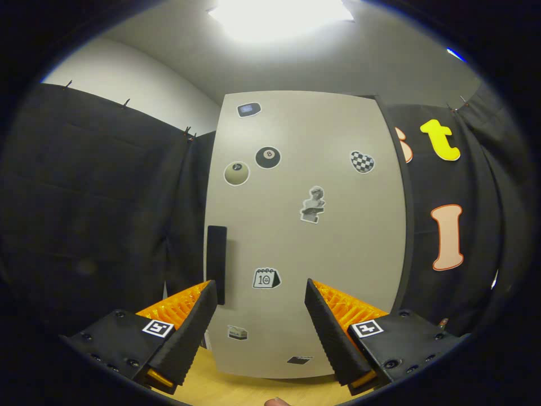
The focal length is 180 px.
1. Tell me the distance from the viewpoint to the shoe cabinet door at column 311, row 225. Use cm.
33.4 centimeters
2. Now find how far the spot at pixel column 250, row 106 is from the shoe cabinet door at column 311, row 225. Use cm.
36.9 centimeters
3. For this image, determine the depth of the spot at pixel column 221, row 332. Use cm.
32.1 centimeters
